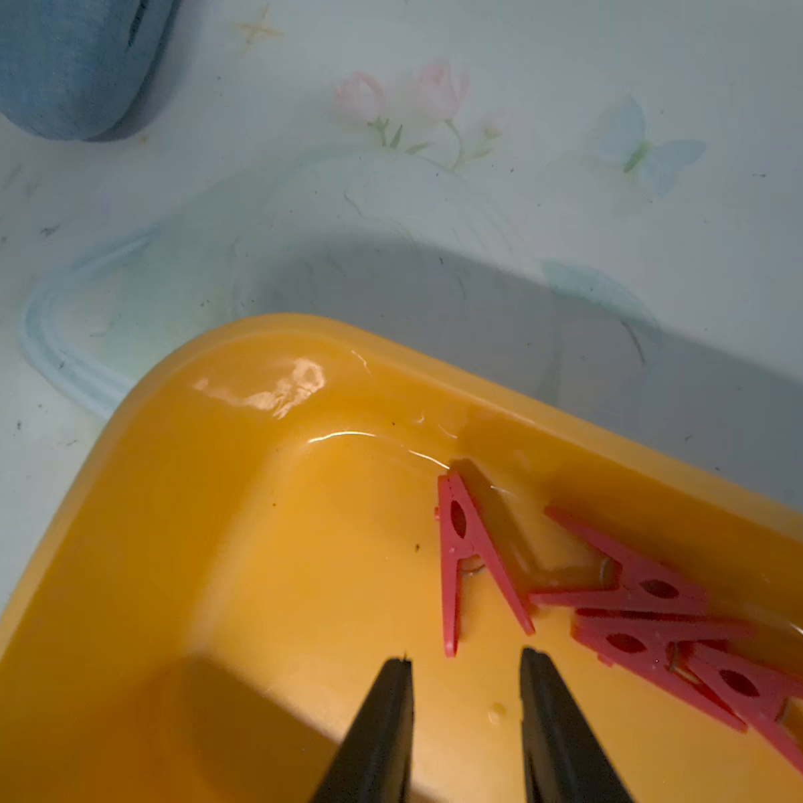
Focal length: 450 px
If this photo were placed immediately to the left of another photo, would the red peg at pixel (652,589) be closer to the join than to this photo's outer edge?
Options: no | yes
yes
What sign is the red peg at pixel (652,589)'s horizontal offset from centre if leftward counts as positive, positive or negative?
Options: negative | positive
negative
